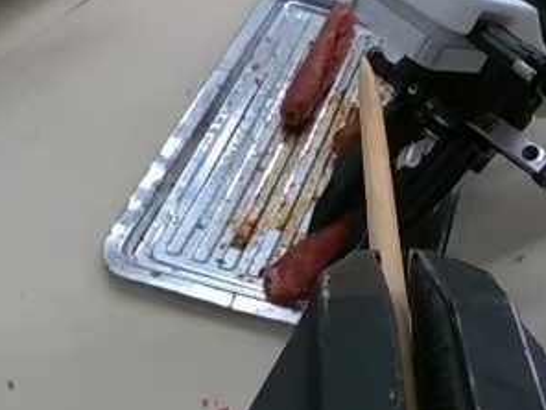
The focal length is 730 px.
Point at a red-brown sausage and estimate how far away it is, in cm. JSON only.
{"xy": [290, 279], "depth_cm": 28.4}
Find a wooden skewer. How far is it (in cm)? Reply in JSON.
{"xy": [375, 150], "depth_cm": 14.9}
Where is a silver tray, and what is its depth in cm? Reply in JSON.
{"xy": [224, 200], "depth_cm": 31.7}
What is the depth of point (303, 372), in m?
0.072
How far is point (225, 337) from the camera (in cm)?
27.1
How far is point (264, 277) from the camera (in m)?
0.289
